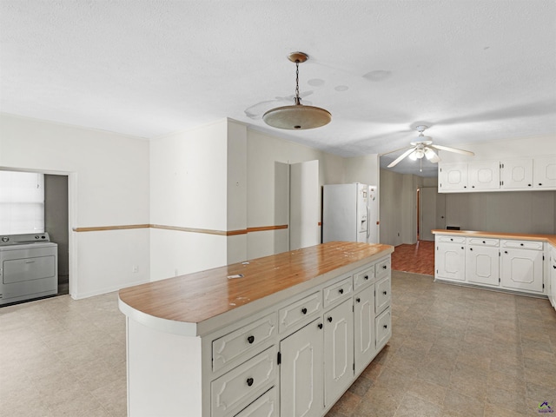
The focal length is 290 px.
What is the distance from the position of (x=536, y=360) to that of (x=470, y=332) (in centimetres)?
59

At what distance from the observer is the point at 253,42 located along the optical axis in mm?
2037

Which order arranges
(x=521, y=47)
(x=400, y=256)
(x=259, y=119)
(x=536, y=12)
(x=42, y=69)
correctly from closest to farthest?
1. (x=536, y=12)
2. (x=521, y=47)
3. (x=42, y=69)
4. (x=259, y=119)
5. (x=400, y=256)

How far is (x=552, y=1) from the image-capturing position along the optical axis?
1.59m

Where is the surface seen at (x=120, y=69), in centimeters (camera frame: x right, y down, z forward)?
(-132, -116, 247)

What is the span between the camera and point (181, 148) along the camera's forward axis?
4449mm

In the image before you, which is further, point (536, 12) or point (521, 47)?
point (521, 47)

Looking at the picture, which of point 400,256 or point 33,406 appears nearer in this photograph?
point 33,406

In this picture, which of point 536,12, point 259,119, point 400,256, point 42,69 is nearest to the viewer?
point 536,12

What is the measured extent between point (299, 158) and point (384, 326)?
3.31 m

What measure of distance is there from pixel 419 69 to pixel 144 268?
4.74 metres

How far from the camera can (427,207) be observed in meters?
9.53

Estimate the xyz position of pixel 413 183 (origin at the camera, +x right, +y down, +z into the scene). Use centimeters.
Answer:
(429, -79, 936)

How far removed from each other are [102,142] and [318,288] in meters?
4.21

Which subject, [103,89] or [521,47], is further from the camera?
[103,89]

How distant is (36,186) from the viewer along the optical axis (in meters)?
4.68

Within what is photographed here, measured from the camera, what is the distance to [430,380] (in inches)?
89.8

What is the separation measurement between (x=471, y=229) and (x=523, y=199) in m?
1.20

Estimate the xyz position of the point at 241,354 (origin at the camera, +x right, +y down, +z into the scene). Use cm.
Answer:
(-16, 62, 124)

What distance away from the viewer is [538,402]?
202 centimetres

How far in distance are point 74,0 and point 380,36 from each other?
6.02ft

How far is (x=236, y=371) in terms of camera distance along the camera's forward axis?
122 centimetres

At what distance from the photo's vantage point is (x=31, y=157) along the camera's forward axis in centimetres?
379
